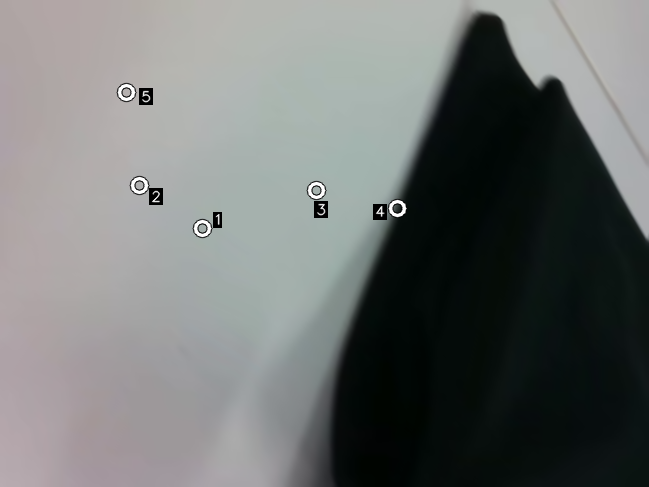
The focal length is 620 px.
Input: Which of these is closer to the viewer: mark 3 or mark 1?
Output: mark 1
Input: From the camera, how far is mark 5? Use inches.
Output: 6.4
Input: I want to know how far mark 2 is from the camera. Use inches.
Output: 6.4
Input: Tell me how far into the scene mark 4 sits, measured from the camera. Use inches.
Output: 9.2
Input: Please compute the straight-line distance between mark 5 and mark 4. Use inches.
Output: 4.3
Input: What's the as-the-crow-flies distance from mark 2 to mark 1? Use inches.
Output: 0.8
